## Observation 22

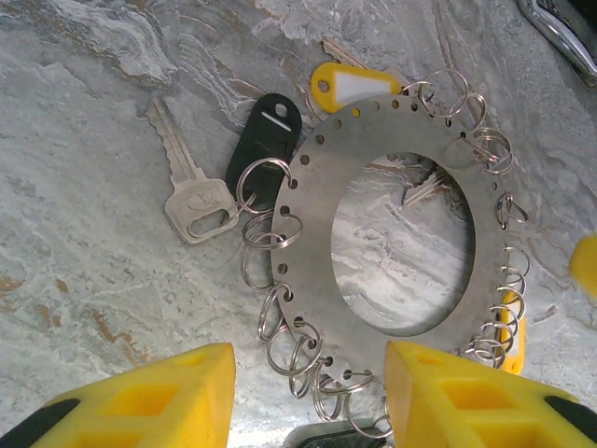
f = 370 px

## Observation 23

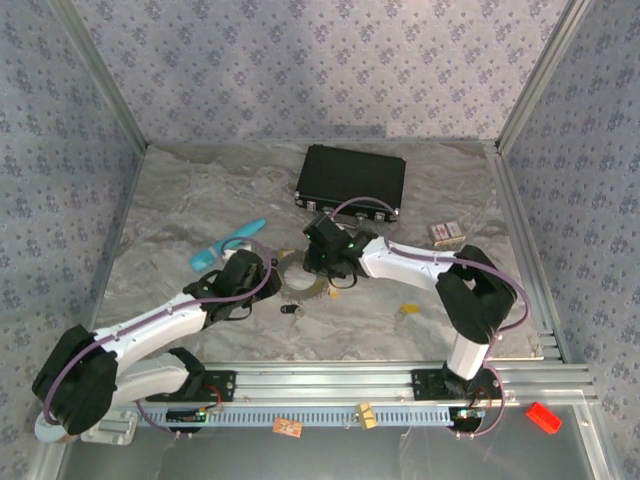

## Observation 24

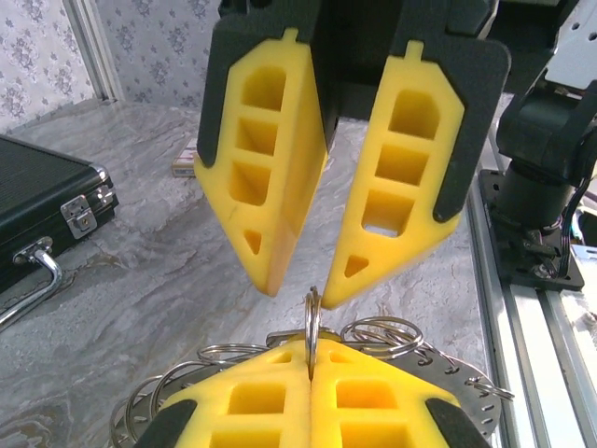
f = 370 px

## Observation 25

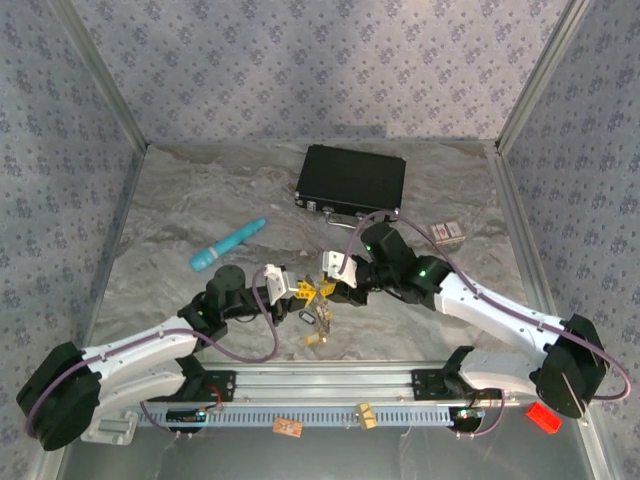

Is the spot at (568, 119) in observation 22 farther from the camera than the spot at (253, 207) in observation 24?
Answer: yes
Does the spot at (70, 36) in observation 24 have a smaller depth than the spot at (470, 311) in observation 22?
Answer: no
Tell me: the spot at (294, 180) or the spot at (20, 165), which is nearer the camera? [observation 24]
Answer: the spot at (294, 180)
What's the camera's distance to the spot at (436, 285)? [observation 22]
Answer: about 19 cm
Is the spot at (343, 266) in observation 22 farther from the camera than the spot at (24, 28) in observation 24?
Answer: no
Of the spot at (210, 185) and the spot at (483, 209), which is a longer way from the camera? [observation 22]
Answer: the spot at (483, 209)
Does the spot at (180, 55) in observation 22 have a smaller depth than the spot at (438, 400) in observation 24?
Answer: no
